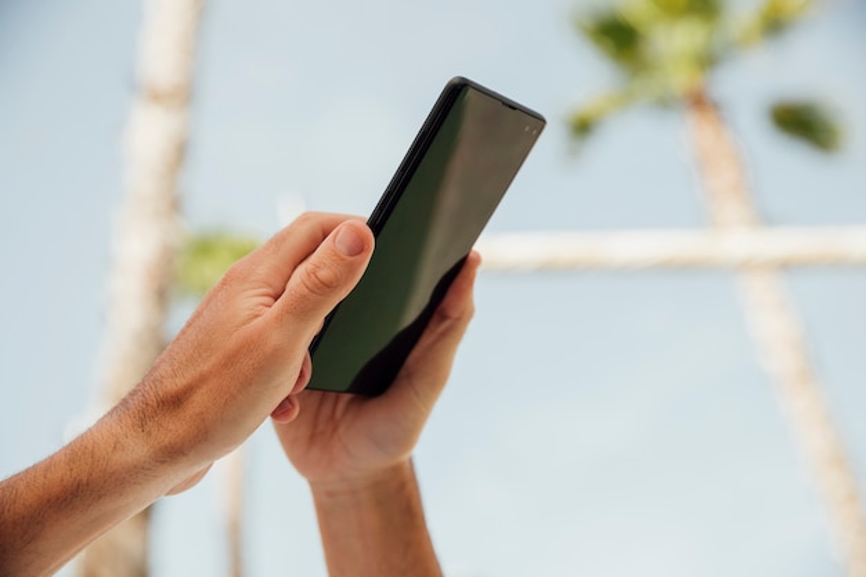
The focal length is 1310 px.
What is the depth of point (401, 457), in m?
0.604
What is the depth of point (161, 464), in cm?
47.7
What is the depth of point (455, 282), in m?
0.625
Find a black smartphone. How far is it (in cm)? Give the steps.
Location: (424, 233)
Edge pixels: (338, 390), (498, 94)
Apparent span = √((498 − 338)² + (390 − 94)²) = 336 px
Actual span ≈ 15.2 cm
Distance = focal length × actual span / apparent span = 1310 × 15.2 / 336 = 59.3 cm
